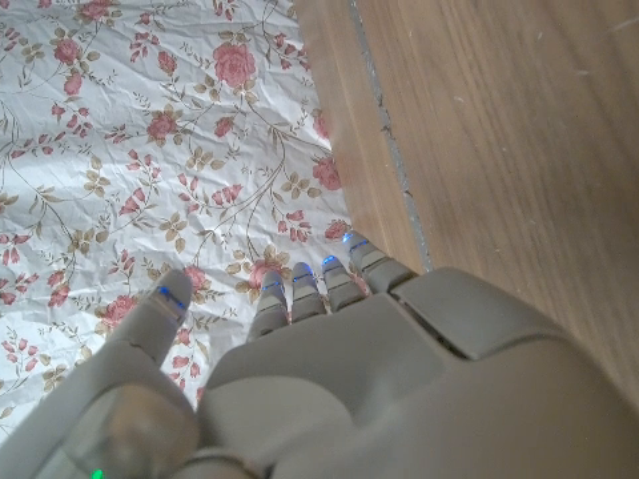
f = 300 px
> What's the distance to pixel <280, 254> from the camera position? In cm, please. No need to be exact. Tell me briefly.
The camera is 51cm from pixel <280, 254>.
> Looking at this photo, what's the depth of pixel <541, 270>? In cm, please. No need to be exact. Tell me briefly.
That's 15cm.
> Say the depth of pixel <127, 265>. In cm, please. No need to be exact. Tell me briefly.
The depth is 49cm.
